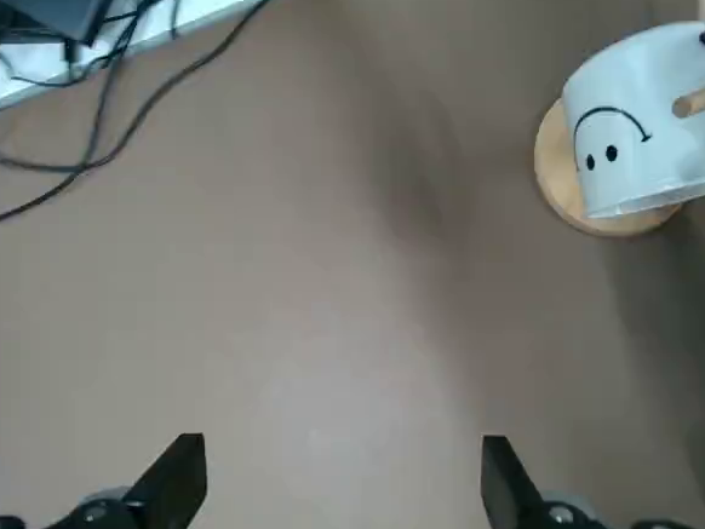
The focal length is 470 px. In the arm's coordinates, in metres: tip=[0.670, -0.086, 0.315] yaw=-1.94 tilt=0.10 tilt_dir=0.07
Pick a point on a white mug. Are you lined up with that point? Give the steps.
White mug: at (657, 134)
Going straight down, the gripper lands at: (382, 328)
Error right in the picture ≈ 0.154 m
Error up in the picture ≈ 0.128 m
Picture right, in the arm's axes = (cos(yaw), sin(yaw)) = (cos(-1.94), sin(-1.94)) = (-0.361, -0.933)
Picture up, in the arm's axes = (-sin(yaw), cos(yaw)) = (0.933, -0.361)
Move = error right × picture right + error up × picture up = 0.154 × (-0.361, -0.933) + 0.128 × (0.933, -0.361) = (0.064, -0.190) m
Goal = tip + move = (0.670, -0.086) + (0.064, -0.190) = (0.734, -0.276) m
Distance to move = √(0.064² + (-0.190)²) = 0.200 m
Lined up (within 0.02 m)? 0.200 ≥ 0.02, so no
